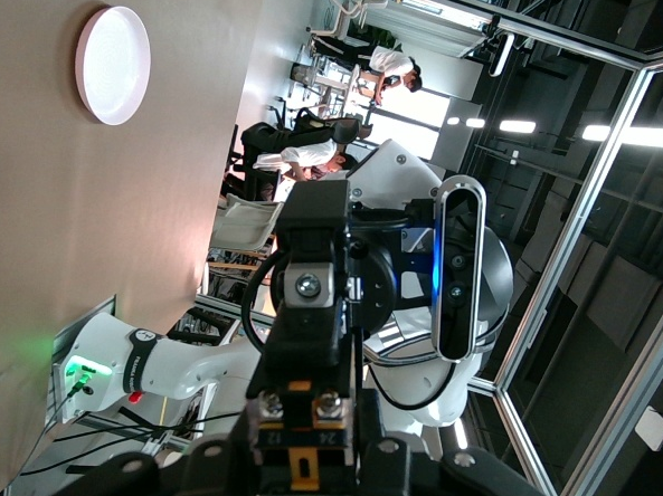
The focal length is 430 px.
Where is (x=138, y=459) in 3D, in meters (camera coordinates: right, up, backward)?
(-0.049, -0.054, -0.111)

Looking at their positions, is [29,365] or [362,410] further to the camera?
[29,365]

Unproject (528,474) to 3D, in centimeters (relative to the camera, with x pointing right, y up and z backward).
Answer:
(55.2, -63.5, -119.0)

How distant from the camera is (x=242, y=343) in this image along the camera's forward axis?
0.877 m

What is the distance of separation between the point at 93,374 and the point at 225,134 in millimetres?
799

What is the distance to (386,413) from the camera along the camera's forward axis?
0.604m

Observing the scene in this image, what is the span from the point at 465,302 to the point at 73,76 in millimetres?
648

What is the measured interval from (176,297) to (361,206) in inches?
45.66

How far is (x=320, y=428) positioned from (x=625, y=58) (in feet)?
4.538

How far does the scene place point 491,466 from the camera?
0.105 meters

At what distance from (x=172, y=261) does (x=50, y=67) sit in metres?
0.690

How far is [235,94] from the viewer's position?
4.362 feet

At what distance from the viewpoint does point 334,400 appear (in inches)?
4.30

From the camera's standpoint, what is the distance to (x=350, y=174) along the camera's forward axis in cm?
28.4

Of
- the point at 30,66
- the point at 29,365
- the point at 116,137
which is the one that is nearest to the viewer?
the point at 30,66

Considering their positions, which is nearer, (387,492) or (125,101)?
(387,492)

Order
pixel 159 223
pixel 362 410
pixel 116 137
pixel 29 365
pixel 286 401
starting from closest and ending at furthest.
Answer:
pixel 286 401 → pixel 362 410 → pixel 29 365 → pixel 116 137 → pixel 159 223

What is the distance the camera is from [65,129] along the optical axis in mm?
638

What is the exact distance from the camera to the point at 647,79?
1139mm

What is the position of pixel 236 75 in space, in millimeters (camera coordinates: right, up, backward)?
(-282, 514, -1293)

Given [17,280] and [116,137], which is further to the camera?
[116,137]

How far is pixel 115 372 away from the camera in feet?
2.693

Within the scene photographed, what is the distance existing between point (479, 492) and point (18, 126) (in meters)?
0.662
